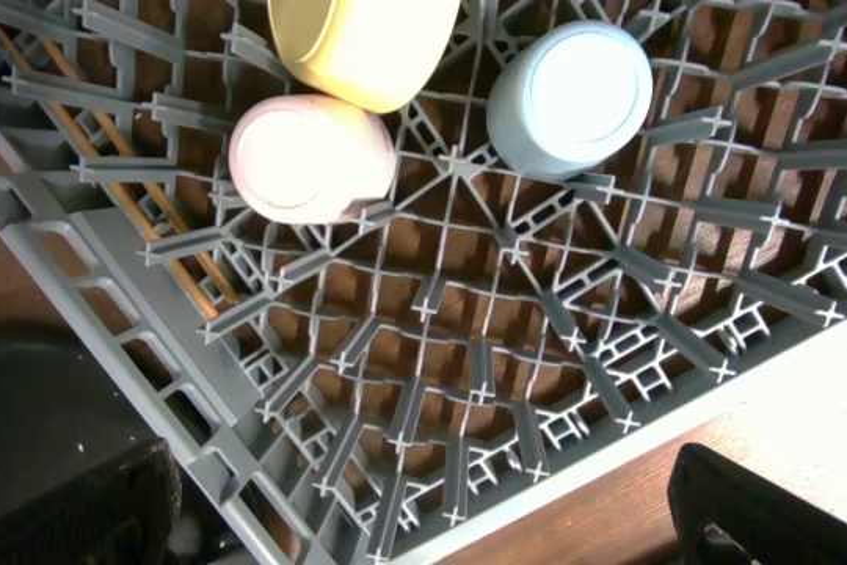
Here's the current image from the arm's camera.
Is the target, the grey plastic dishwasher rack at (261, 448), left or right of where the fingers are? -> Left.
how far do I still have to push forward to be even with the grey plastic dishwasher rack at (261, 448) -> 186 mm.
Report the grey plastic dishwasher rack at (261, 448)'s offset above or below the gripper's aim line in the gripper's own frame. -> 167 mm down.
